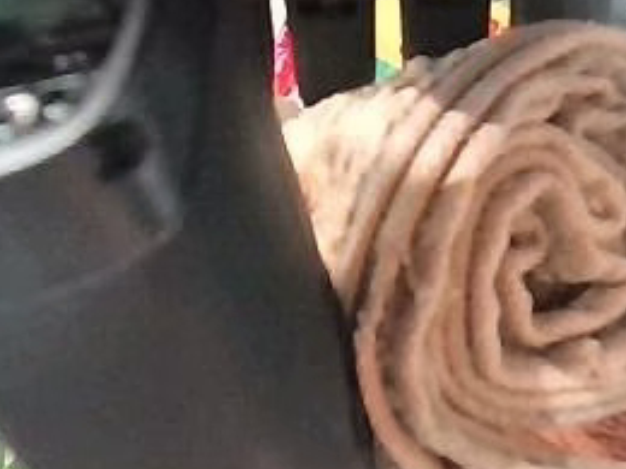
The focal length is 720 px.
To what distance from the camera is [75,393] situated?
0.225ft

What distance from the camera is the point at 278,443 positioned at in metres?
0.080

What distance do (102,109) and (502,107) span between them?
41 millimetres

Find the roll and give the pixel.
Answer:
[533, 258]

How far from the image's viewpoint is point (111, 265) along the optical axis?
6.2 centimetres

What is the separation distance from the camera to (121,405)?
7.1cm

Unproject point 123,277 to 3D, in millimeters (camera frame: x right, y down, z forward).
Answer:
(-16, 3, 63)

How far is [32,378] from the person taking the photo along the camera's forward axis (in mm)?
67

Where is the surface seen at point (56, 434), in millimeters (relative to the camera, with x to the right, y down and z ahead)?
(-24, 18, 72)

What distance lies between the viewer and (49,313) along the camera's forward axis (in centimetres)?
6.3

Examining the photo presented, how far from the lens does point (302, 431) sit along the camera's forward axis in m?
0.081

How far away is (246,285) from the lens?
2.75 inches
